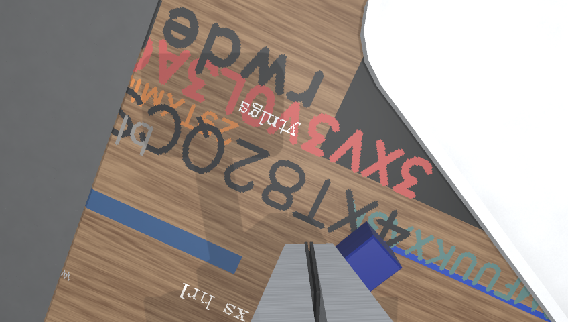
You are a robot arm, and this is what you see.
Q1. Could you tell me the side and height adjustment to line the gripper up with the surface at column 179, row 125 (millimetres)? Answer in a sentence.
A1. Slide 69 mm left and 31 mm up.

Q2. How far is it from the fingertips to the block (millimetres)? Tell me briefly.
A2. My estimate: 55 mm.

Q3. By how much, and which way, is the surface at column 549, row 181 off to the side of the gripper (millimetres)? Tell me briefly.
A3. Looks like 137 mm right.

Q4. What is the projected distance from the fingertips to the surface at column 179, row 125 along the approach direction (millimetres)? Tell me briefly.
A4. 81 mm.

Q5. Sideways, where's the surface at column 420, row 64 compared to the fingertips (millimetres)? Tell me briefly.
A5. For the surface at column 420, row 64: 65 mm right.

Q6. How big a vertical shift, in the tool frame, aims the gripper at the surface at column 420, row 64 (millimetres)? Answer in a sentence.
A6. Moving 66 mm up aligns it.

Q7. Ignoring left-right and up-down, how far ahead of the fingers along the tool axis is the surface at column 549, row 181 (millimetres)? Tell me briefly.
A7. Approx. 54 mm.

